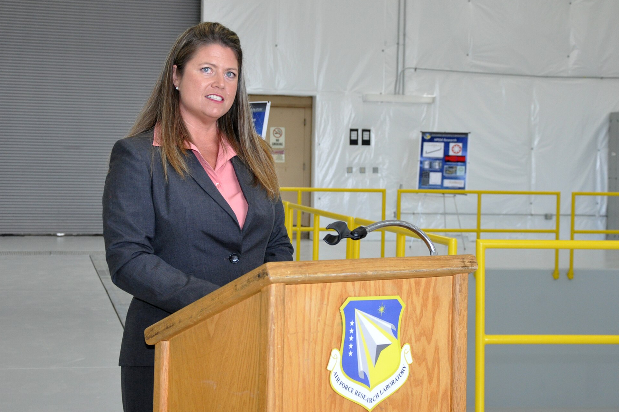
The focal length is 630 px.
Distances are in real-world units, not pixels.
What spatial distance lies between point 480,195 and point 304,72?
377cm

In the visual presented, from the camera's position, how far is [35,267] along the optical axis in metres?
7.74

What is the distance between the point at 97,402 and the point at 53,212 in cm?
790

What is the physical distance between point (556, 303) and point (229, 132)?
277 inches

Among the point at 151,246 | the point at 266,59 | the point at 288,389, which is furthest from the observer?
the point at 266,59

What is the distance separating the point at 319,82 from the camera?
35.1 feet

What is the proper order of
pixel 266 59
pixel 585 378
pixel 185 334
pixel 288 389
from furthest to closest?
pixel 266 59 > pixel 585 378 > pixel 185 334 > pixel 288 389

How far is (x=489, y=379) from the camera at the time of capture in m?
8.06

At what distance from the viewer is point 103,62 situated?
35.1ft

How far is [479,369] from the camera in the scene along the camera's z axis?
2.67 metres

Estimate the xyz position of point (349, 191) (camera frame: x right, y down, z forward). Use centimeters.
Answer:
(61, -22, 954)

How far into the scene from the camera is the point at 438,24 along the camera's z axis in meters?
11.0

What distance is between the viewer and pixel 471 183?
11018 millimetres

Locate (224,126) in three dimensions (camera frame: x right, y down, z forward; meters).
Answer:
(-0.25, -0.24, 1.88)

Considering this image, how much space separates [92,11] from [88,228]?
12.1 feet

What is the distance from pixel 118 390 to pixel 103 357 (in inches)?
26.2

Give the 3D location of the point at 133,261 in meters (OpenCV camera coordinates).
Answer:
(-0.42, 0.13, 1.49)

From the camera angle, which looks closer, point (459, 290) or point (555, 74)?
point (459, 290)

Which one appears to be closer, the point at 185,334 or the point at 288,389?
the point at 288,389

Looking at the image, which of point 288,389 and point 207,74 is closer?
point 288,389

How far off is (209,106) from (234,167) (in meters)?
0.19

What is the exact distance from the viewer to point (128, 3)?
35.1 feet

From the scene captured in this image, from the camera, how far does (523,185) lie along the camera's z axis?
11.3m
